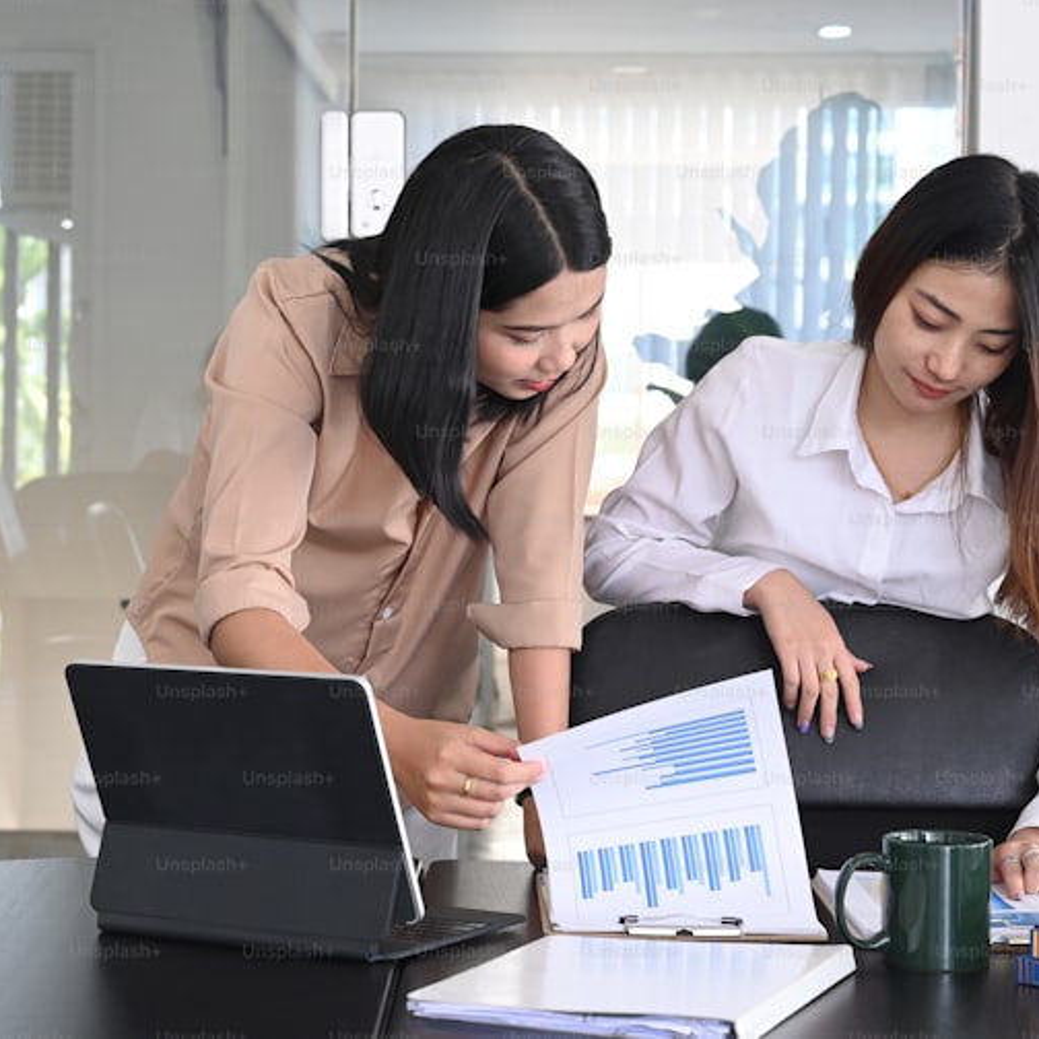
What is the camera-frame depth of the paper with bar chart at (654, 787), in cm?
177.3
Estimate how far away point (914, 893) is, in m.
1.66
